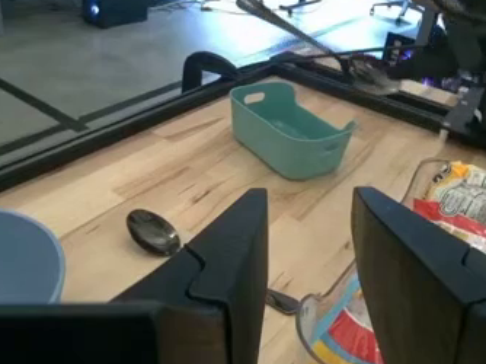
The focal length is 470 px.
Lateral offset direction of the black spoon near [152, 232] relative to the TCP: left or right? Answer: Left
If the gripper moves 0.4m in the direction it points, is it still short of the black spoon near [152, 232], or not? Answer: No
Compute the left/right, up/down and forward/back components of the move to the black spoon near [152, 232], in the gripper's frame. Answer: Left by 0.117m, down by 0.171m and forward by 0.260m
